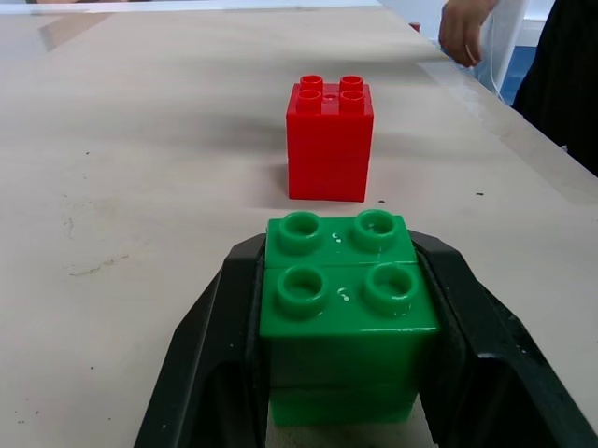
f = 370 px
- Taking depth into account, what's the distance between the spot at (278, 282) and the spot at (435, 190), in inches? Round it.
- 5 inches.
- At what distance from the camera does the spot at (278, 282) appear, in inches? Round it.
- 3 inches.
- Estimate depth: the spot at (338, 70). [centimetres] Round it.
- 30 centimetres.
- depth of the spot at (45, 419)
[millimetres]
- 89 millimetres.
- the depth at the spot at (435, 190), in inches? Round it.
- 6 inches.
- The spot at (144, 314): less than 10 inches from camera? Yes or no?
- Yes.
